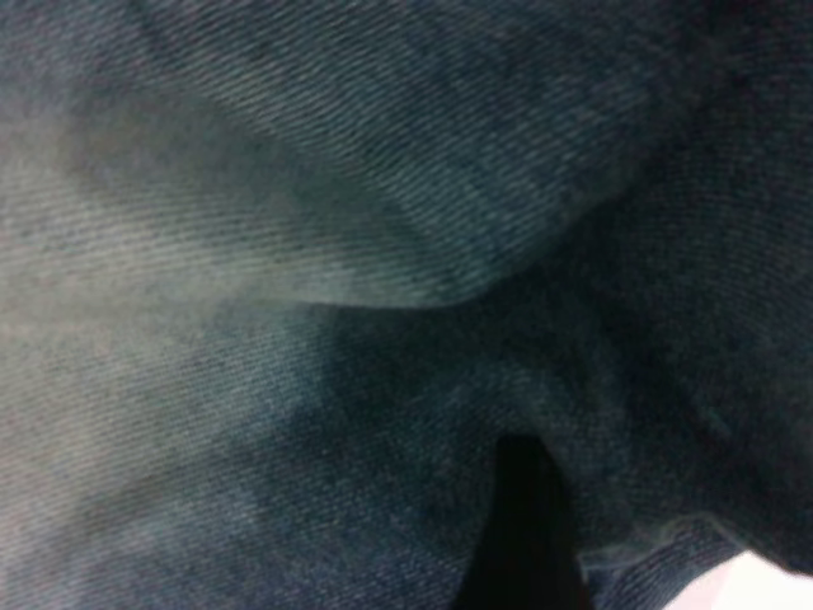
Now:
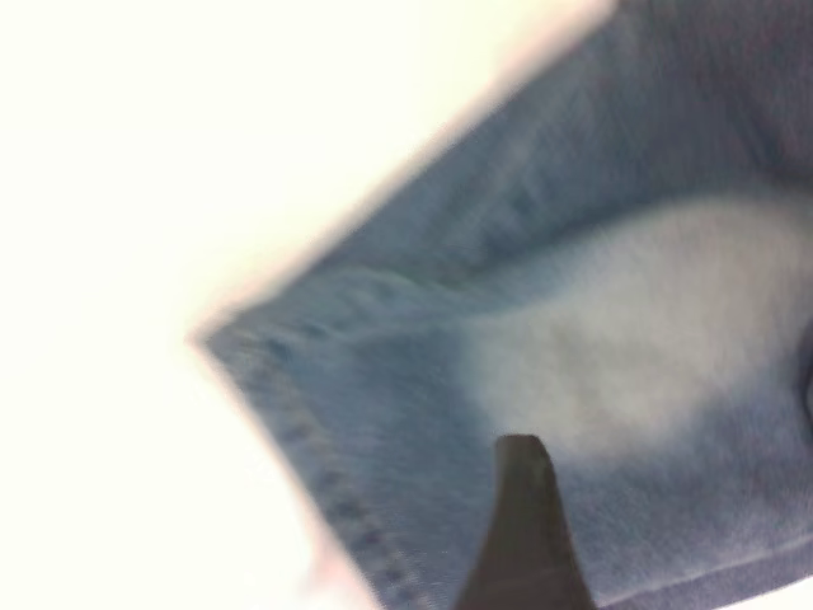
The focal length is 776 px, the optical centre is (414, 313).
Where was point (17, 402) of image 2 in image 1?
out of view
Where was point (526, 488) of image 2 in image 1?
on the gripper
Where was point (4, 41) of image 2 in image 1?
out of view
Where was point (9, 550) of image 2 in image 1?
out of view
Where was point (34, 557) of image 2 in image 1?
out of view
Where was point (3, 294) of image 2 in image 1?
out of view
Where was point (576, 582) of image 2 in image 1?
on the gripper
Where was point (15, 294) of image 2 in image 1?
out of view
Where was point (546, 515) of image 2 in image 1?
on the gripper
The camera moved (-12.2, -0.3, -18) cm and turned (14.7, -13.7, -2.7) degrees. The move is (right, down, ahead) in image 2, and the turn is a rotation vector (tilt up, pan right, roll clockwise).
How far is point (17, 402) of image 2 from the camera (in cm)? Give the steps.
Same point in image 1: out of view, so can't triangulate
Depth by eye ≈ 32.7 cm
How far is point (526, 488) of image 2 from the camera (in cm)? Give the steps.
Same point in image 1: it moves with the camera, so can't triangulate
Depth by eye ≈ 10.6 cm
